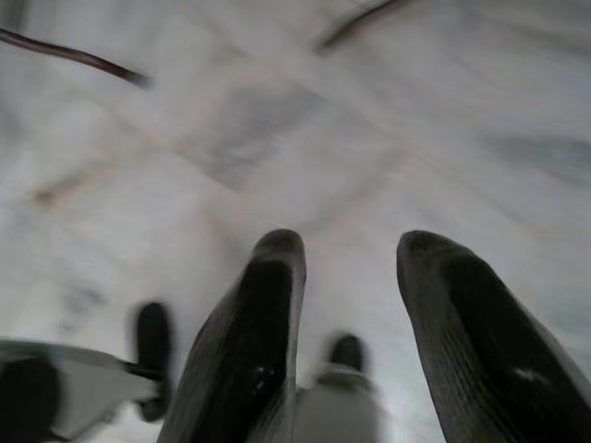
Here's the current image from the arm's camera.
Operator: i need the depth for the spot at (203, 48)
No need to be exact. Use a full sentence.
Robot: The spot at (203, 48) sits 81 cm from the camera.
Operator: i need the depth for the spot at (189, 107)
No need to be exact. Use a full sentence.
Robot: The spot at (189, 107) sits 79 cm from the camera.
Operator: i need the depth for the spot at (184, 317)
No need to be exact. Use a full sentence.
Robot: The spot at (184, 317) sits 66 cm from the camera.
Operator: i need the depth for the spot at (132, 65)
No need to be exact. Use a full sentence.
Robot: The spot at (132, 65) sits 83 cm from the camera.
